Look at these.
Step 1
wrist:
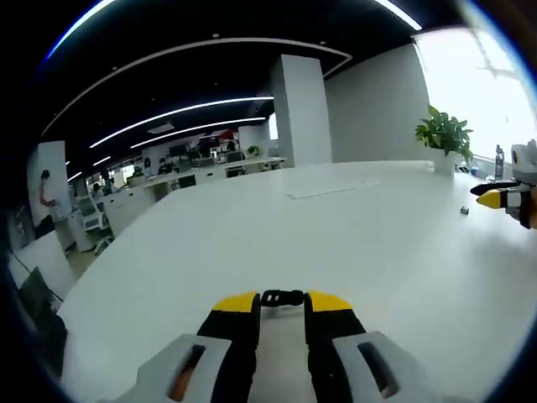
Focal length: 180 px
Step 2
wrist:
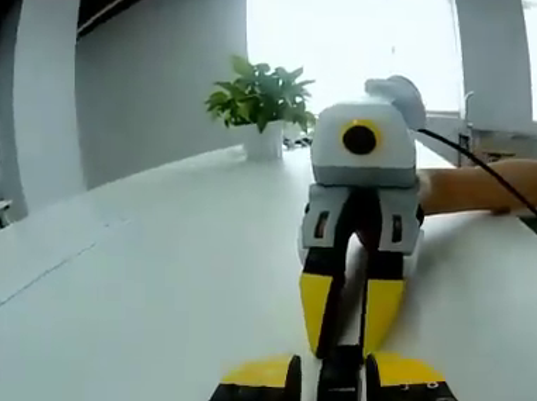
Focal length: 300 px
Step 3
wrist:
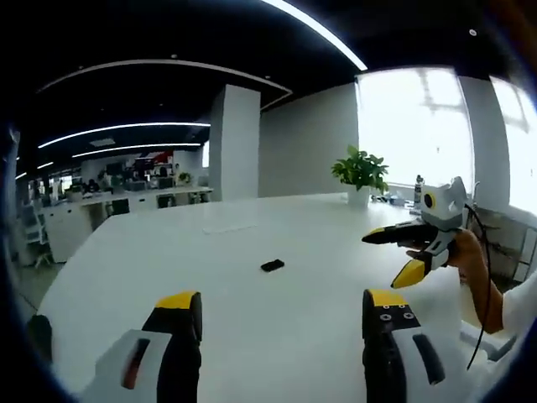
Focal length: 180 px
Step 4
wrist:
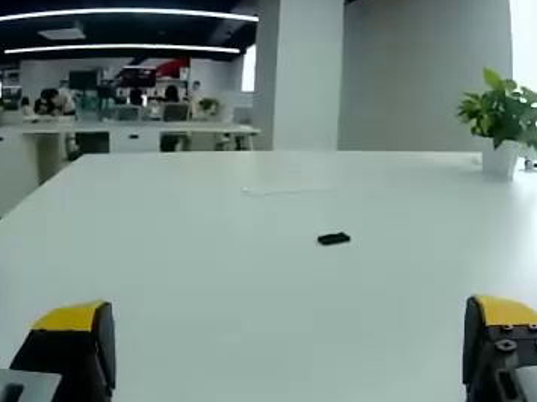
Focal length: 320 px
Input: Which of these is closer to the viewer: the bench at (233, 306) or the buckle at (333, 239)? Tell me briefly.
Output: The bench is the nearer one.
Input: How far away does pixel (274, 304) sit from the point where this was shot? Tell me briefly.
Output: Depth: 0.9 feet.
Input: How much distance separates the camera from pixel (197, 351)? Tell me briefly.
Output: The depth is 0.7 feet.
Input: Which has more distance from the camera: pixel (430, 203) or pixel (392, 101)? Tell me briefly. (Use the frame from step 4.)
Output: The more distant is pixel (392, 101).
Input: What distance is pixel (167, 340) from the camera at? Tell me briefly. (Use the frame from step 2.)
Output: 0.6 feet.
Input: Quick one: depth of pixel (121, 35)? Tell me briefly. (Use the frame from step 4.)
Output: Maybe 15.1 feet.
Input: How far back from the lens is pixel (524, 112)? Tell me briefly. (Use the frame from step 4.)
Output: About 2.6 feet.
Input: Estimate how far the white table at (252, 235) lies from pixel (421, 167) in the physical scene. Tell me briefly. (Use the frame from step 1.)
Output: Close to 3.3 feet.
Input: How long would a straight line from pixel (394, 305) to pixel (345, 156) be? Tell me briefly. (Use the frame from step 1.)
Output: Looks like 11.3 feet.
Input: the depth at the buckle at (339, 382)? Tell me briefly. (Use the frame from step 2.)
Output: Approximately 0.4 feet.
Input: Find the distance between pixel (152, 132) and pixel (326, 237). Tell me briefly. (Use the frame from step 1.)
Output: The distance is about 18.6 feet.
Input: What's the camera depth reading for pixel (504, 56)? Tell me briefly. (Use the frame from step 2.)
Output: It's roughly 5.1 feet from the lens.
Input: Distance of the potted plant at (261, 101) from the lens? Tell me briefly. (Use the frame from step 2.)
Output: 3.0 feet from the camera.
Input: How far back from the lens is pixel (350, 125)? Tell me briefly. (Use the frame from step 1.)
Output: It's roughly 9.1 feet from the lens.
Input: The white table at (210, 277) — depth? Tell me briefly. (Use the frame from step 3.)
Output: It's roughly 0.9 feet from the lens.
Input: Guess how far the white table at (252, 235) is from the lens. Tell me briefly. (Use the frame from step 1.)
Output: Roughly 0.8 feet from the viewpoint.
